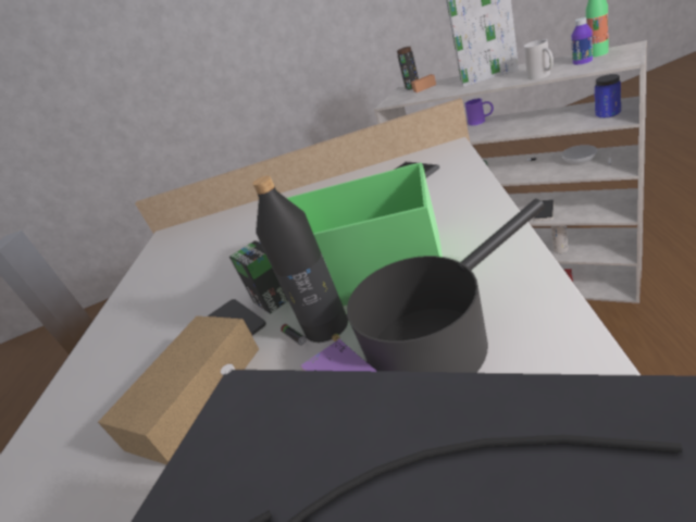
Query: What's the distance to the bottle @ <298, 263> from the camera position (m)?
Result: Close to 0.764 m.
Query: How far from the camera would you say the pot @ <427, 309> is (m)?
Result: 0.833 m or so.
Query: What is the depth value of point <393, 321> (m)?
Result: It's about 0.833 m away.
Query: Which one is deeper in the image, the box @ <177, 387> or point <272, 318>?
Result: Probably point <272, 318>.
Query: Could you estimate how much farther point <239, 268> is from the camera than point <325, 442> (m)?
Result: Around 0.599 m deeper.
